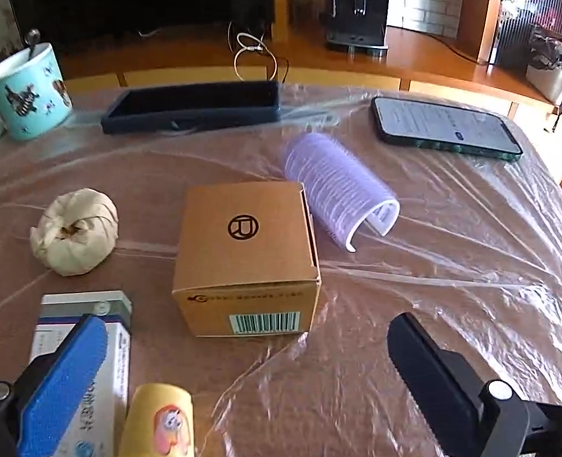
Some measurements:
How far is the surface at <124, 80> beyond the surface at <106, 364> as seen from the camera?
A) 1.82 metres
B) 1.00 metres
B)
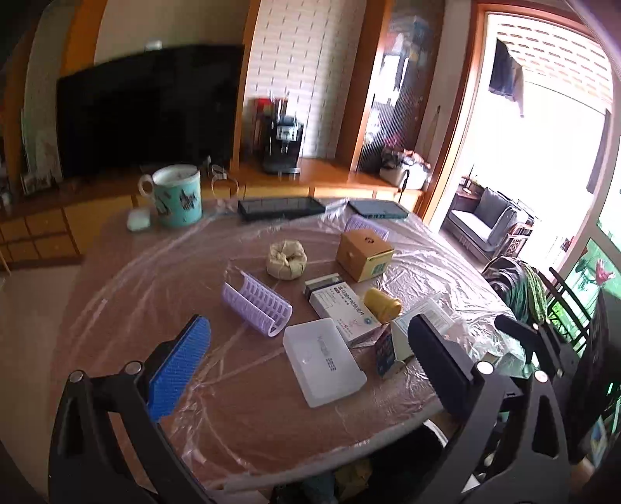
How far is the surface at <245, 107> beyond the surface at <258, 408> as seen from the camera?
A) 0.40 metres
B) 1.24 metres
C) 0.71 metres
B)
